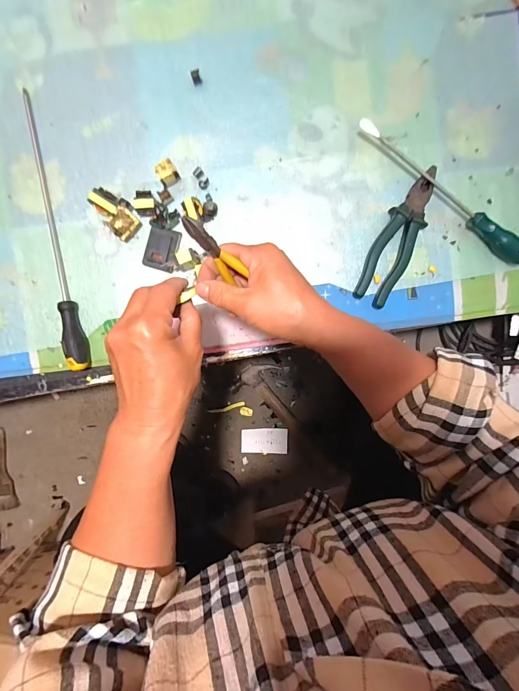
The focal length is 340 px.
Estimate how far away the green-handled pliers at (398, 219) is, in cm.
46.5
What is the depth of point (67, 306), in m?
0.452
